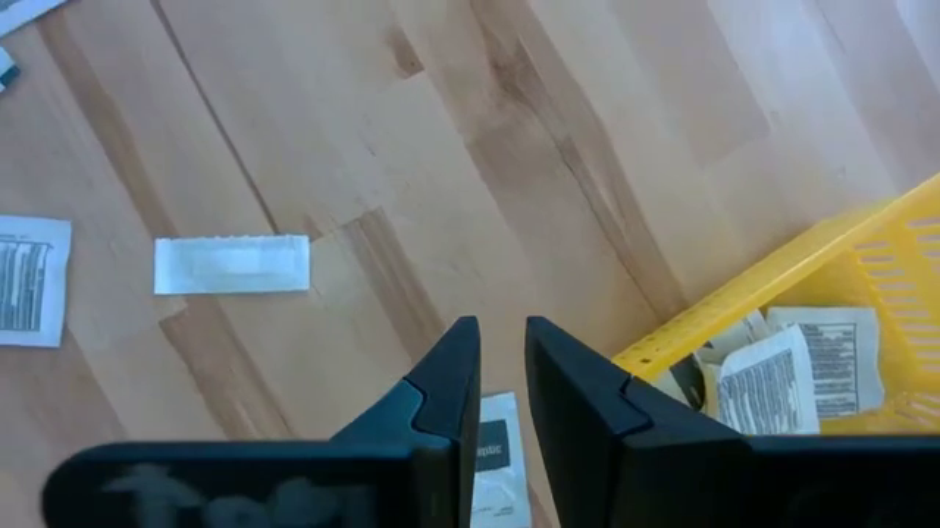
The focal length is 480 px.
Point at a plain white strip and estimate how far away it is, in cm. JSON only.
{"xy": [234, 264], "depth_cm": 19.4}
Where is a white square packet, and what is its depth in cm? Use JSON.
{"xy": [500, 462], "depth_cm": 20.1}
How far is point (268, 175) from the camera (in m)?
0.196
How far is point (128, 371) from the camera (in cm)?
18.8
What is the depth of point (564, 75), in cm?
21.1
